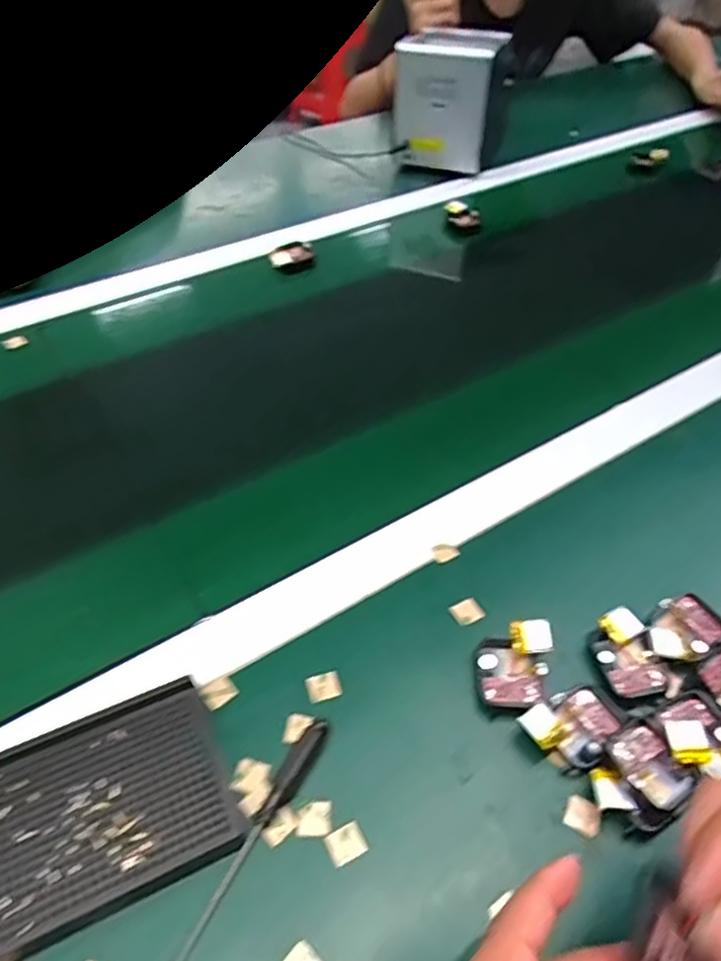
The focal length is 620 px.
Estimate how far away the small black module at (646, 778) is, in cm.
32.6
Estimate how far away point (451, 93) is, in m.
0.803
